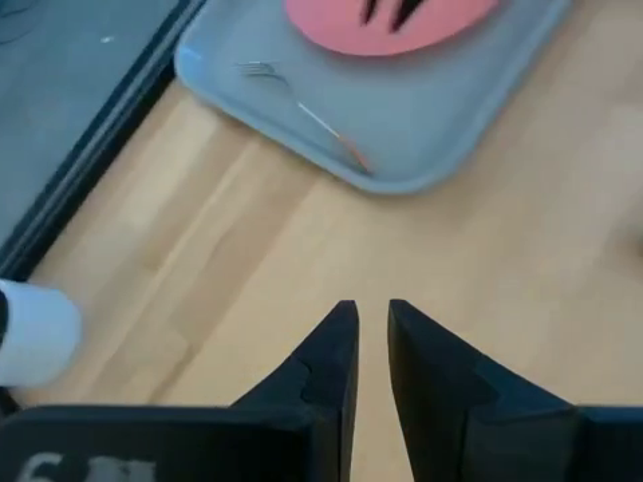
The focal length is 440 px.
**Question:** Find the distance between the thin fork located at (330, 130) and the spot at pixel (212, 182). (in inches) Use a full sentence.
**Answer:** Going straight from the thin fork located at (330, 130) to the spot at pixel (212, 182) covers 5.3 inches.

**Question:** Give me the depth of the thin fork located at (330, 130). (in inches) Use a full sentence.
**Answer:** Seen from the camera, the thin fork located at (330, 130) lies at a depth of 16.8 inches.

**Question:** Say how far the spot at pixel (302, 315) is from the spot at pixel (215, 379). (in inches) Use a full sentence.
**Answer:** The spot at pixel (302, 315) and the spot at pixel (215, 379) are 3.9 inches apart.

